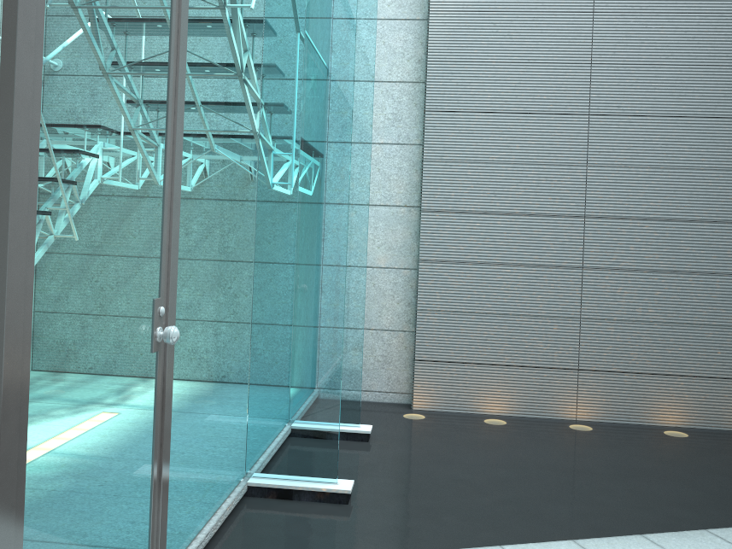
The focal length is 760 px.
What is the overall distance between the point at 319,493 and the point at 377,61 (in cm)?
292

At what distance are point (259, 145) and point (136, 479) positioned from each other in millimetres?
1530

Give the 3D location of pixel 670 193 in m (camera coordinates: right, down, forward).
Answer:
(1.83, -0.49, 4.57)

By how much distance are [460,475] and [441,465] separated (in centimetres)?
15

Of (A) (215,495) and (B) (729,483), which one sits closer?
(A) (215,495)

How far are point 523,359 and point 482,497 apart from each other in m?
1.63

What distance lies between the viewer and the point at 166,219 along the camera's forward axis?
6.70ft

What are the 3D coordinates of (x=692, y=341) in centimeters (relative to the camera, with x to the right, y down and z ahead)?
(195, 40, 460)

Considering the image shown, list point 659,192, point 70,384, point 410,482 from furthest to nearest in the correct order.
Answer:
point 659,192 → point 410,482 → point 70,384

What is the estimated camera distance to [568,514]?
3035 millimetres

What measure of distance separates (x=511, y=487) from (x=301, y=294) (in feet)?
4.12

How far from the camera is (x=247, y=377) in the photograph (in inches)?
121

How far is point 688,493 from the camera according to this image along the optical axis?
337 centimetres

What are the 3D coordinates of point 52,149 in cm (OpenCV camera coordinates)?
(-59, -24, 141)

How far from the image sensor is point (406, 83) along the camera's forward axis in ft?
15.9

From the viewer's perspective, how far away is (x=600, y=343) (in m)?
4.65

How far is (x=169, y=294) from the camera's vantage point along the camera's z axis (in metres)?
2.08

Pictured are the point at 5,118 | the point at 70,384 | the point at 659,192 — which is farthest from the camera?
the point at 659,192

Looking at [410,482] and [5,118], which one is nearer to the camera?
[5,118]

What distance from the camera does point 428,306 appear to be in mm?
4718

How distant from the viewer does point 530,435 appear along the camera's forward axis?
14.0ft

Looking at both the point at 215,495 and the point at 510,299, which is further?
the point at 510,299

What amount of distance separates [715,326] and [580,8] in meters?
2.08
